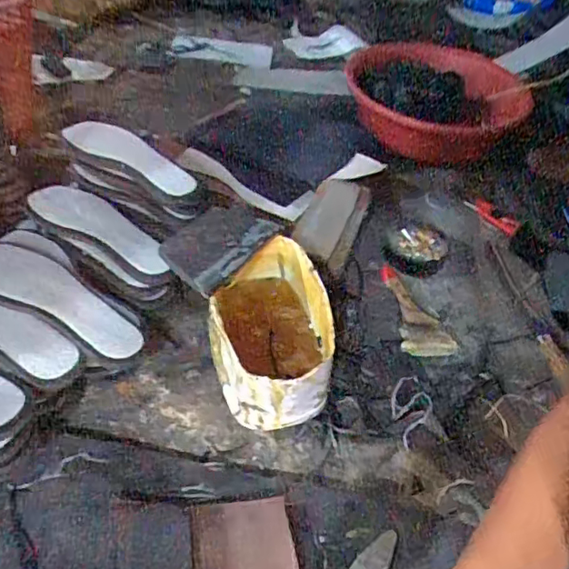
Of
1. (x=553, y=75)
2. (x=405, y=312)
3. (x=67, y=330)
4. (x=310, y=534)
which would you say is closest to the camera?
(x=310, y=534)

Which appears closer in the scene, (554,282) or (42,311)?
(42,311)

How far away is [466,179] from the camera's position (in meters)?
0.935

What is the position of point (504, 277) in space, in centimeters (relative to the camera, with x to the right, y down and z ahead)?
(32.9, -1.0, 82.3)

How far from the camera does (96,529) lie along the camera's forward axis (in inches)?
20.39

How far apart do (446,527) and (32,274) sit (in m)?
0.534

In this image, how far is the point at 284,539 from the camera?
1.717 feet

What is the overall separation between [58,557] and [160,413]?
0.173 metres

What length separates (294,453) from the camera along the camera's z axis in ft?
1.991

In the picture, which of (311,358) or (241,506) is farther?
(311,358)

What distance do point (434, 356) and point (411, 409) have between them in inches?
3.47

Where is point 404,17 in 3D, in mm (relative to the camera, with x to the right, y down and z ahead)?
(186, -411, 846)

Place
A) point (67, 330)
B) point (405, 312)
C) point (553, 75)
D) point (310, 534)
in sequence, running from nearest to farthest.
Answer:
point (310, 534)
point (67, 330)
point (405, 312)
point (553, 75)

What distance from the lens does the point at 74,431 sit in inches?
23.08

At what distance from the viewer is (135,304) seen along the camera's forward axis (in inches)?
26.65

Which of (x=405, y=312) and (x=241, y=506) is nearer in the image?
(x=241, y=506)

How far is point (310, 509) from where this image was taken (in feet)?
1.799

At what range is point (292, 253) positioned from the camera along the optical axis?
2.160ft

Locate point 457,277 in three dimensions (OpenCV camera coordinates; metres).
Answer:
(0.257, -0.010, 0.815)

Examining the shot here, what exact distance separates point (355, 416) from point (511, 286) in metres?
0.347

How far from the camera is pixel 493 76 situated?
100.9 centimetres

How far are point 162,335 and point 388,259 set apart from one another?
33.7 cm

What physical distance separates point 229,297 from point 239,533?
24.6cm
